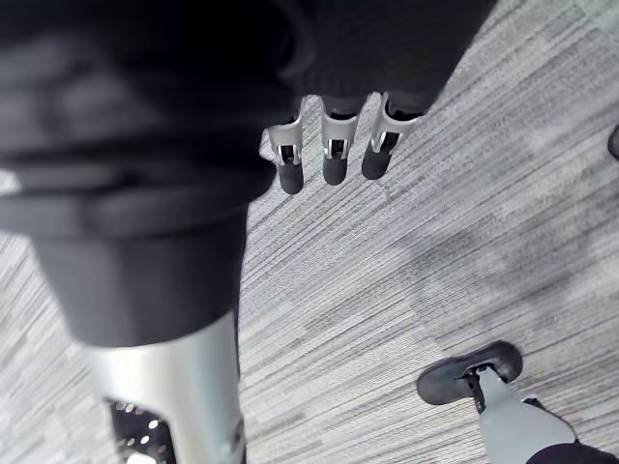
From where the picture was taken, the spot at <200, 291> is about 0.076 m away.
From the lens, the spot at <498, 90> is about 0.459 m away.
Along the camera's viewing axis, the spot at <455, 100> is 0.485 m out.
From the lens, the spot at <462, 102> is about 0.481 m away.
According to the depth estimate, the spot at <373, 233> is 0.561 m from the camera.
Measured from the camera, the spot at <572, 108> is 0.426 m away.
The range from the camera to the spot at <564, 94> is 0.427 m.
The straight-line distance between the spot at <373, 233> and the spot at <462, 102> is 0.258 m.
